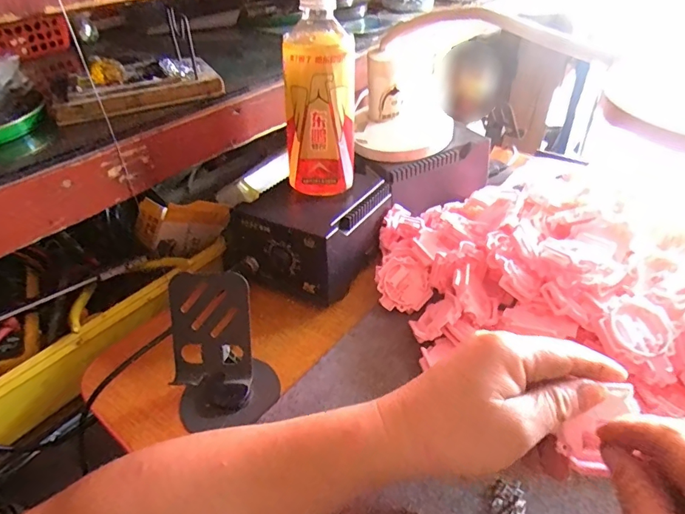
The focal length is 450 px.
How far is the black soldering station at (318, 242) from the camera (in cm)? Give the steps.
Endpoints: (224, 233), (378, 233)
True span: about 16.7 cm
Apparent span = 378 - 224 = 154 px
Distance from the camera = focal length * true span / apparent span = 450 * 16.7 / 154 = 48.8 cm
